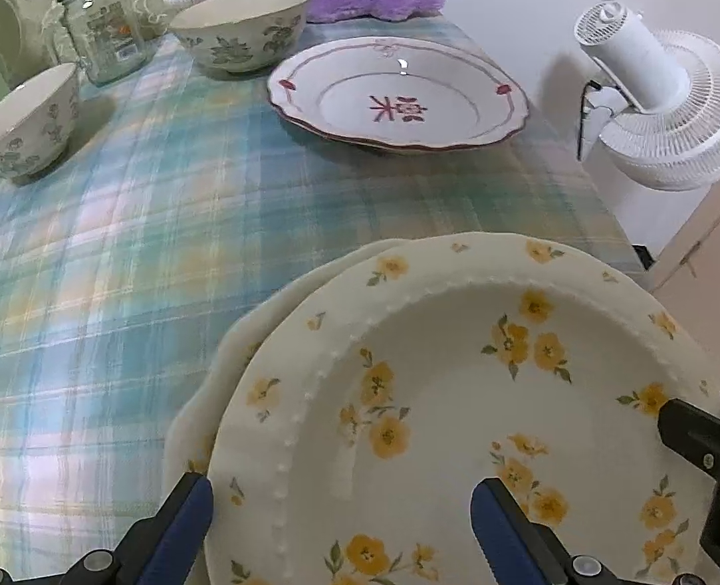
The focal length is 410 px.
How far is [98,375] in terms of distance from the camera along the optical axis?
16.8cm

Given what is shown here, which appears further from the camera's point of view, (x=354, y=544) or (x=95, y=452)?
(x=95, y=452)

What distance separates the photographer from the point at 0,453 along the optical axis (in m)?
0.142

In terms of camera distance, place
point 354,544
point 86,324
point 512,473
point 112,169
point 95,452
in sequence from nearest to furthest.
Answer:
1. point 354,544
2. point 512,473
3. point 95,452
4. point 86,324
5. point 112,169

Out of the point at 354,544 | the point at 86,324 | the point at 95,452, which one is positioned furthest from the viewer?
the point at 86,324

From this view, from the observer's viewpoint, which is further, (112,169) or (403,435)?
(112,169)

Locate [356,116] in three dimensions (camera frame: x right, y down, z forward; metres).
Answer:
(-0.002, -0.124, 0.268)

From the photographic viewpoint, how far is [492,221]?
8.72 inches

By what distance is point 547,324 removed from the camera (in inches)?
5.28

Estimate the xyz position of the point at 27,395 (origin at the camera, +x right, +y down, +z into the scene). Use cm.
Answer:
(-17.9, 4.6, 16.1)

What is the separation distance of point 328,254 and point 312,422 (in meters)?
0.111

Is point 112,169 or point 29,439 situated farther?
point 112,169

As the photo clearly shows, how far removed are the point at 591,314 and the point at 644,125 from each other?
1.652 feet

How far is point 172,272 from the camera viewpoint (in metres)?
0.201

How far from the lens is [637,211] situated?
91.9 centimetres

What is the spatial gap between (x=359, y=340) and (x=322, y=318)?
0.015m

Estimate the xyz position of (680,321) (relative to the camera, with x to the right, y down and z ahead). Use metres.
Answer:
(0.958, 0.031, 0.947)

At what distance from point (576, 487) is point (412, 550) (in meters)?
0.064

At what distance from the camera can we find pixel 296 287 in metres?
0.150

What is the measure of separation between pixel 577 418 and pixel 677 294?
1194 millimetres

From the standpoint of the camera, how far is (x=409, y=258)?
0.141m

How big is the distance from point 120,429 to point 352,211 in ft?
0.530

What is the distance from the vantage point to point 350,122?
0.263 m
